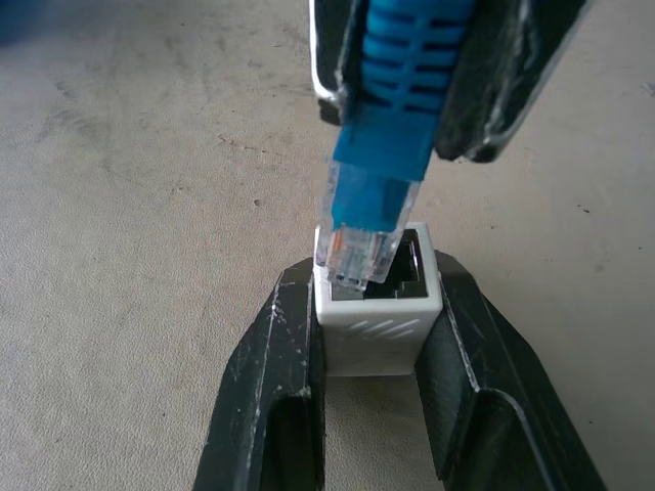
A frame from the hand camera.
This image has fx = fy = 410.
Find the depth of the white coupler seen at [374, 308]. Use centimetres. 7.0
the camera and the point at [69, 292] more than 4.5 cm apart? yes
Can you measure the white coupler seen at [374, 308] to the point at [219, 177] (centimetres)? 7.2
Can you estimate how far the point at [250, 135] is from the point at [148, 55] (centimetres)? 5.8
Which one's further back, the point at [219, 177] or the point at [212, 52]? point at [212, 52]
